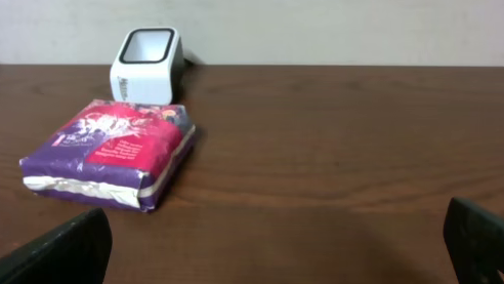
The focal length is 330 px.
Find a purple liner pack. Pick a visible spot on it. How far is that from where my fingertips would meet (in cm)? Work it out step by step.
Where the fingertips would meet: at (269, 234), depth: about 9.5 cm
Purple liner pack: at (106, 161), depth: about 29.7 cm
Forward = object depth - fingertip depth = 29.7 - 9.5 = 20.2 cm
Right of the fingertips: about -14.8 cm
Down from the fingertips: about 0.9 cm
Total distance = sqrt(forward^2 + right^2 + down^2) = sqrt(20.2^2 + (-14.8)^2 + 0.9^2) = 25.1 cm
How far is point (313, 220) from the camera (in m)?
0.304
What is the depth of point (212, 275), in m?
0.261
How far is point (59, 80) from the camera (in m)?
0.584
